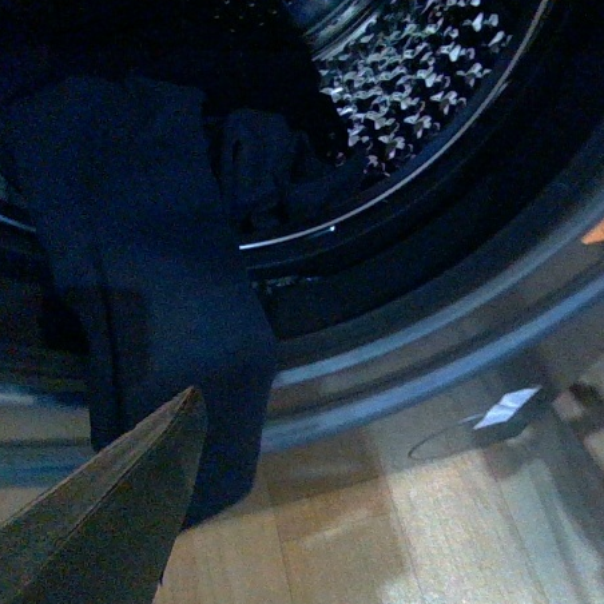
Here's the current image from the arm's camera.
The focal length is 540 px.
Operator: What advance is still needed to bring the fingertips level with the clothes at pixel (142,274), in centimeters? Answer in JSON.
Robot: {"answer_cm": 15.9}
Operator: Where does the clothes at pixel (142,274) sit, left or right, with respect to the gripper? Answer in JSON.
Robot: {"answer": "left"}
